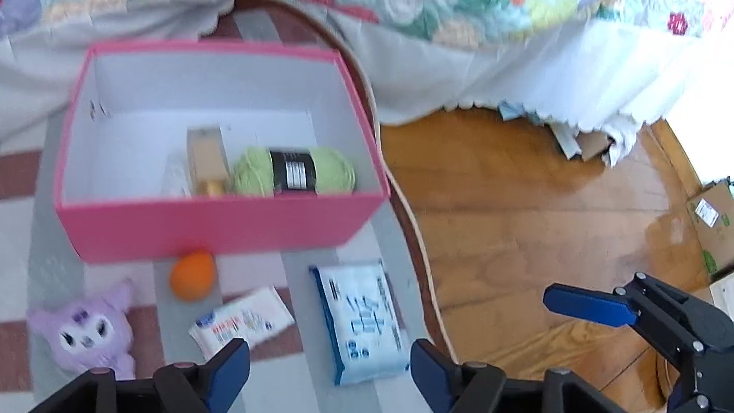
The pink box lies at roughly 15.5 inches from the camera.
Physically, the blue-and-white packet near x=369, y=344 is about 4.8 inches in length.
Measured from the camera, the blue-and-white packet near x=369, y=344 is 14.8 inches away.
